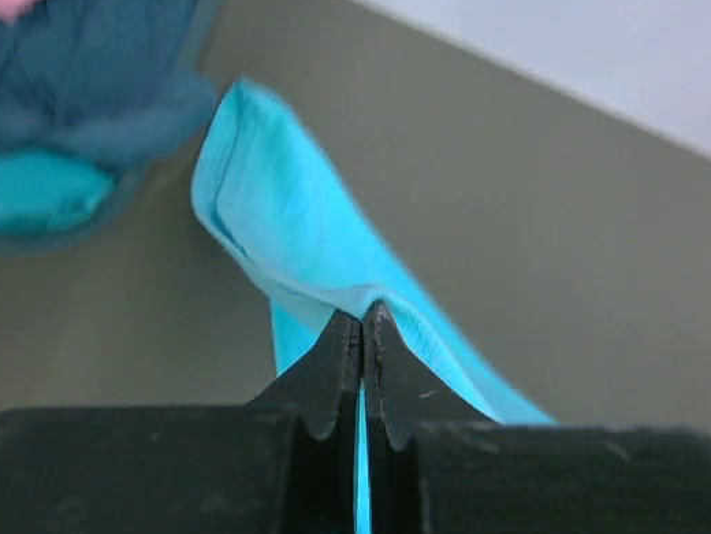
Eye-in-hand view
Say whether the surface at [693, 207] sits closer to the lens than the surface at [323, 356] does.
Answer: no
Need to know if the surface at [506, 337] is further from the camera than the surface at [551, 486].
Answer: yes
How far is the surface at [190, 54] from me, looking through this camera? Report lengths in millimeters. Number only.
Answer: 380
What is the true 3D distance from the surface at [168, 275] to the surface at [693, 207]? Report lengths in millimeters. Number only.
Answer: 565
